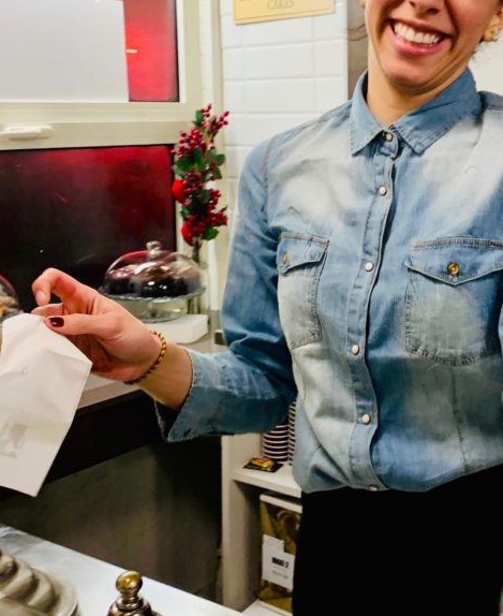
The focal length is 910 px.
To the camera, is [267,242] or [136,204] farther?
[136,204]

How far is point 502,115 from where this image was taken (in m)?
1.18

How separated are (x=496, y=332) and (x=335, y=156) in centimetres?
35

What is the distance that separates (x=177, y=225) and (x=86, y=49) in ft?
2.32

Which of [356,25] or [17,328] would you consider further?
[356,25]

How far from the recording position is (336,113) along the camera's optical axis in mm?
1334

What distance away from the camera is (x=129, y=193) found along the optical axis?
3131 millimetres

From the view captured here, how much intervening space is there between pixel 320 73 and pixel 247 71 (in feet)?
1.08

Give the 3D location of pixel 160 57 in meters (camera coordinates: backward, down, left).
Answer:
(-3.18, -0.87, 0.32)

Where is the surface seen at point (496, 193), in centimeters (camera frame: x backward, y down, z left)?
(-112, -14, -30)

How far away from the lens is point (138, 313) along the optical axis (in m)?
2.96

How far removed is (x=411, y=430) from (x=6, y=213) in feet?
6.32

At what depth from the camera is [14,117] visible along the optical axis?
274 centimetres

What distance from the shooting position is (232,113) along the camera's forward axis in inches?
126

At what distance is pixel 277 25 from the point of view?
9.88 ft

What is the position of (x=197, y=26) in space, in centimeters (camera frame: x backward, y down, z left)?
(-322, -100, 19)

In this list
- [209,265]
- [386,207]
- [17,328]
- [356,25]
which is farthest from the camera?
[209,265]

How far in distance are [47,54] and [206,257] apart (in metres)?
0.92

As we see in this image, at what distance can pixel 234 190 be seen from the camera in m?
3.24

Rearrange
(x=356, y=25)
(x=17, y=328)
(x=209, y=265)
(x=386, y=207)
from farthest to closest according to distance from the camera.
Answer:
(x=209, y=265) → (x=356, y=25) → (x=386, y=207) → (x=17, y=328)

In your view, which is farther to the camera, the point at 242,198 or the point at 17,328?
the point at 242,198

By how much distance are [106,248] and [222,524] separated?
99 centimetres

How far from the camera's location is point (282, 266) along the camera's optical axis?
1282mm
